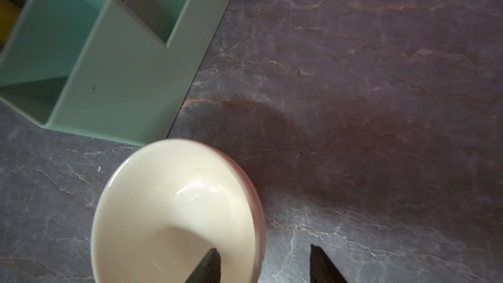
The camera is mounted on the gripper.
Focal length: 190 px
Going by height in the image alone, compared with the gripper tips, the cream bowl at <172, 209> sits higher.
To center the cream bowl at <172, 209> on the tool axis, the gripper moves 3 in to the left and 1 in down.
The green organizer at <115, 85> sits 6 in from the gripper's fingertips.
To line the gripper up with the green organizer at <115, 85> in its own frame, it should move 4 in to the left and 3 in up.
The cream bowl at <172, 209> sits 4 in from the gripper's fingertips.
